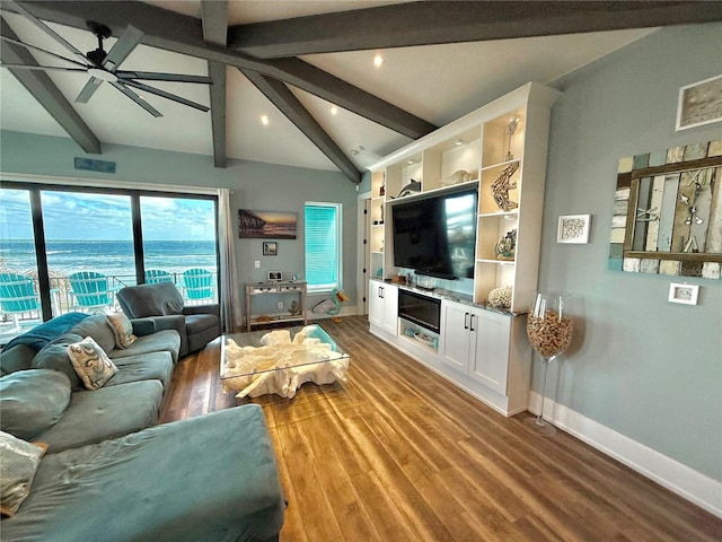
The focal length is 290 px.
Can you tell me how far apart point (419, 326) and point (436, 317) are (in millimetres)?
429

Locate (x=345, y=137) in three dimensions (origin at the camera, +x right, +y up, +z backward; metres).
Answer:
(-0.22, 1.96, -4.23)

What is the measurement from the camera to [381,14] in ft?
6.51

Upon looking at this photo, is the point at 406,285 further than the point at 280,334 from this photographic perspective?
Yes

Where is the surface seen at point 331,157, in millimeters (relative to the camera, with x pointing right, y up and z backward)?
(-474, 1797, -4574)

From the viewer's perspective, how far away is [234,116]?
12.2 ft

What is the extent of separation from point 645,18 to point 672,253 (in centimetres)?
132

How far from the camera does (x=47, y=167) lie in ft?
12.1

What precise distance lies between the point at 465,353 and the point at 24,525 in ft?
9.34

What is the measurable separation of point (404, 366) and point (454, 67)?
305 centimetres

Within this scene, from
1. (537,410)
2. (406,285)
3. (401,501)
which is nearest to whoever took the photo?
(401,501)

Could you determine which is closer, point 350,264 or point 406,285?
point 406,285

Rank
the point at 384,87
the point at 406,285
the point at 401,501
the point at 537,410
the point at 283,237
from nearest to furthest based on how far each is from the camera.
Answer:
1. the point at 401,501
2. the point at 537,410
3. the point at 384,87
4. the point at 406,285
5. the point at 283,237

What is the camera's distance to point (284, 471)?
1843 mm

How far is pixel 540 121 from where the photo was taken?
2.30 meters

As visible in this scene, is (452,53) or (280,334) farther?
(280,334)

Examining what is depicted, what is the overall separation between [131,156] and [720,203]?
588 cm

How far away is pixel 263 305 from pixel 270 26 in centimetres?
389

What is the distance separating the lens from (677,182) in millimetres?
1688

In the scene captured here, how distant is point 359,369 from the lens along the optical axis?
3.30 meters

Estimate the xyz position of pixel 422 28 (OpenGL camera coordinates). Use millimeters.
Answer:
(402, 1583, -1888)

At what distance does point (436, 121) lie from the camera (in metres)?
3.41

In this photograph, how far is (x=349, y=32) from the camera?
6.72ft
